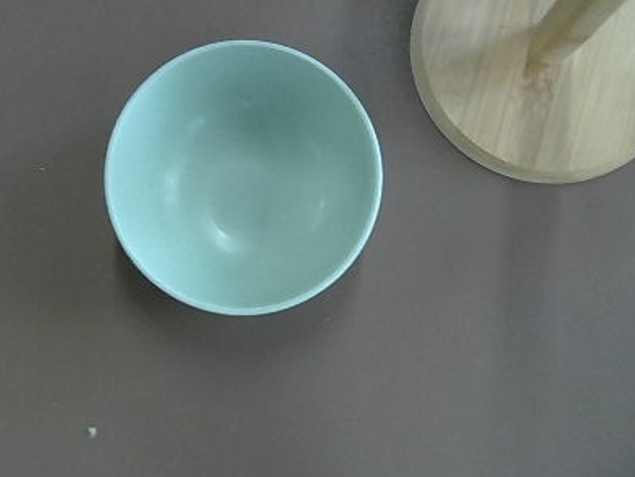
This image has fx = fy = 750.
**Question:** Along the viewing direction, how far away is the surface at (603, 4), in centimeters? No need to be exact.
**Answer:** 33 cm

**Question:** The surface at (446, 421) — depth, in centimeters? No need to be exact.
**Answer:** 40 cm

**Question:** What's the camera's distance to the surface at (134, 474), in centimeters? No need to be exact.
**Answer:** 40 cm

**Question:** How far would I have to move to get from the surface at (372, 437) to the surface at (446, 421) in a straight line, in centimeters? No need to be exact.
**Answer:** 4 cm

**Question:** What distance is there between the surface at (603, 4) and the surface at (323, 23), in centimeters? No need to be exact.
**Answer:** 15 cm

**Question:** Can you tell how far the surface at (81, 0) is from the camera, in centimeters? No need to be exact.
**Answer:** 42 cm

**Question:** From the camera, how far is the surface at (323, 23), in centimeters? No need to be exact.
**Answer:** 42 cm

